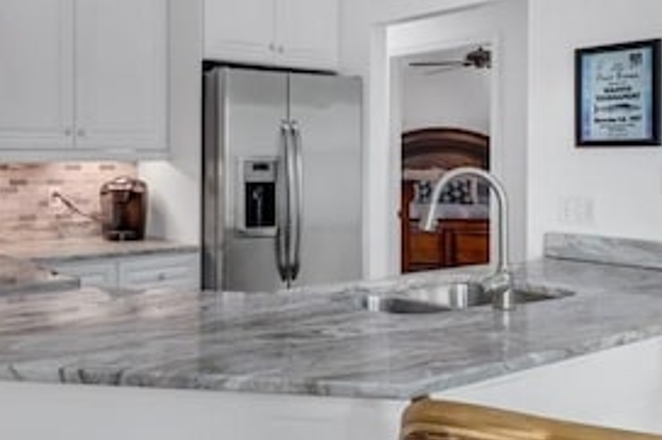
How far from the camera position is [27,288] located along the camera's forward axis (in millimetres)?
2689

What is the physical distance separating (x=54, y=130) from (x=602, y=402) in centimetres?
268

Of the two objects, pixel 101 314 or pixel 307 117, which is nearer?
pixel 101 314

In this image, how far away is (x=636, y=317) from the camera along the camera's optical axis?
2376 mm

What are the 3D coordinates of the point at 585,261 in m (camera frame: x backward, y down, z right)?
(-3.64, 0.17, 1.02)

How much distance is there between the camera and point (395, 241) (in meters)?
4.75

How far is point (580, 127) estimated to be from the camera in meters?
3.63

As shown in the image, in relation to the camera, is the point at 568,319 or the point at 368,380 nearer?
the point at 368,380

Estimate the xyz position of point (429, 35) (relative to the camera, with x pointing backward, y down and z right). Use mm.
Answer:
(-4837, -1032, 530)

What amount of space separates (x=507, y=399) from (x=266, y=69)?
273 cm

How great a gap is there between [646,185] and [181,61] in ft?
7.25

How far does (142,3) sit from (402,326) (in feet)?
8.96

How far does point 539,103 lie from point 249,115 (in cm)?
132

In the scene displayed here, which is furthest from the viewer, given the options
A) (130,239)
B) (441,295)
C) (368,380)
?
(130,239)

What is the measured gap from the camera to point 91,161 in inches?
166

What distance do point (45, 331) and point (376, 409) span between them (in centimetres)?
80

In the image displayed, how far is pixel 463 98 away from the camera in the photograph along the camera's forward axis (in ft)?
18.2

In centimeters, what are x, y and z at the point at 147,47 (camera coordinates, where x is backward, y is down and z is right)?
(-425, -89, -94)

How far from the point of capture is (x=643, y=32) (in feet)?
11.3

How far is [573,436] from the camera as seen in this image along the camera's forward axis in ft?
3.68

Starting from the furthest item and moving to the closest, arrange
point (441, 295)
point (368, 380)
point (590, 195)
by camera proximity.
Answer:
point (590, 195) > point (441, 295) > point (368, 380)

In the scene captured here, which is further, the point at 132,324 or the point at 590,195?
the point at 590,195

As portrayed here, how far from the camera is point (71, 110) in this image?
3.98m
